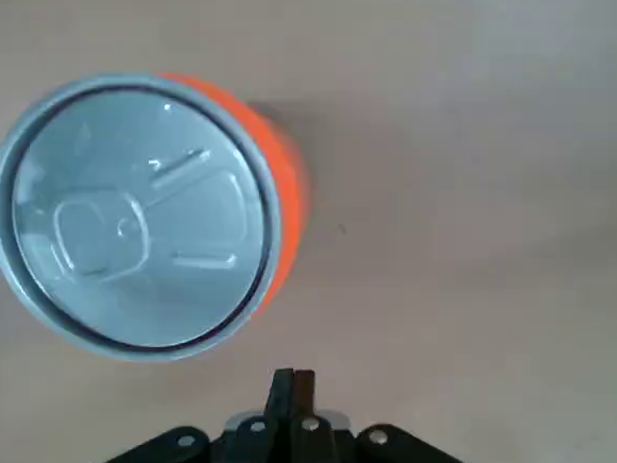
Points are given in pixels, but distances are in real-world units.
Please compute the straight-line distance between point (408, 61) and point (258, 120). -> approximately 22.6 cm
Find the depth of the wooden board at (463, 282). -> not in view
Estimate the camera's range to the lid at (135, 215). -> approximately 22.6 cm
